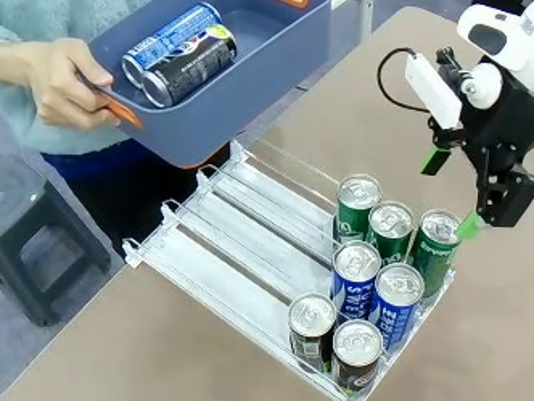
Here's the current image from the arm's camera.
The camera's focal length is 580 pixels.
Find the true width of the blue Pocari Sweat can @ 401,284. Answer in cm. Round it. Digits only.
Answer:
4
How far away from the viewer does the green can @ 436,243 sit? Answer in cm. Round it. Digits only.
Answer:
62
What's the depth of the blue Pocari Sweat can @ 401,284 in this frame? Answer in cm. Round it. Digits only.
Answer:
60
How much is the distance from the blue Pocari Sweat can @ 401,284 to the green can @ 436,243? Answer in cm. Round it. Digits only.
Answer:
7
